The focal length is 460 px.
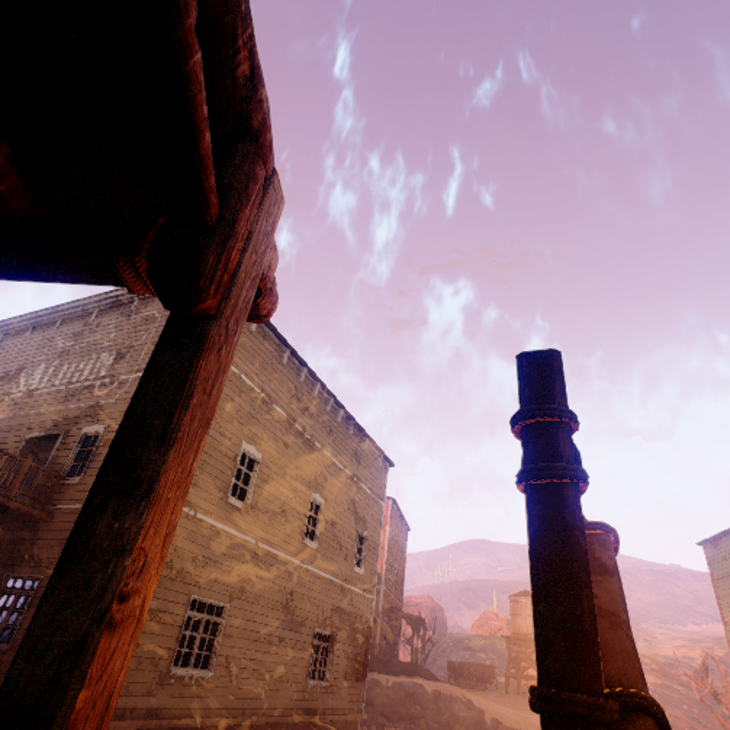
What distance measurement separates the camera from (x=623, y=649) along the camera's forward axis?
143cm

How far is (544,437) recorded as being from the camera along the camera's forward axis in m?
1.60

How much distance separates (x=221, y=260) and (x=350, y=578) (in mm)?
18450

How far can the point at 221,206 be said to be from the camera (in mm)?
1270

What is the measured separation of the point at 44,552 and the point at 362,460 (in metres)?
11.6

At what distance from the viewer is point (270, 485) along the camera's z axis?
13855 mm

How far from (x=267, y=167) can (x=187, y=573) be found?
1119 cm

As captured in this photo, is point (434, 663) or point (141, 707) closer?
point (141, 707)

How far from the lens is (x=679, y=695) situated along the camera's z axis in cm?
3987

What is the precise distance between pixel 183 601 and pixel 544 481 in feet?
36.6

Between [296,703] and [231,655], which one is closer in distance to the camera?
[231,655]

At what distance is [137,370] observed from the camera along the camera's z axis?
14.2 meters

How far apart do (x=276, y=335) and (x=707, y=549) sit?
28.1m

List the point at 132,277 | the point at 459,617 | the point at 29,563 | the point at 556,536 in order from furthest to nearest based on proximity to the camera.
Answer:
the point at 459,617 → the point at 29,563 → the point at 132,277 → the point at 556,536

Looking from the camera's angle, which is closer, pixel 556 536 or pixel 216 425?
pixel 556 536

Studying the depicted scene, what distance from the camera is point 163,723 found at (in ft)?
30.6

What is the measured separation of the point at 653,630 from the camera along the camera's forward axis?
70300 mm

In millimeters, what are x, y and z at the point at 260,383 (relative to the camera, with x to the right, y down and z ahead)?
(-3165, 598, 14088)

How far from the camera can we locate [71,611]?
0.85 metres

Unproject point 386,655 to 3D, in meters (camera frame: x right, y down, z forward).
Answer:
(1.48, 19.96, 31.23)

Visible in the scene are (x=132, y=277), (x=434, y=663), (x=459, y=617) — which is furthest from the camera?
(x=459, y=617)

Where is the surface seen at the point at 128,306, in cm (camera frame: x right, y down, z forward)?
(-838, -202, 1664)

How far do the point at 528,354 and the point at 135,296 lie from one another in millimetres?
17289
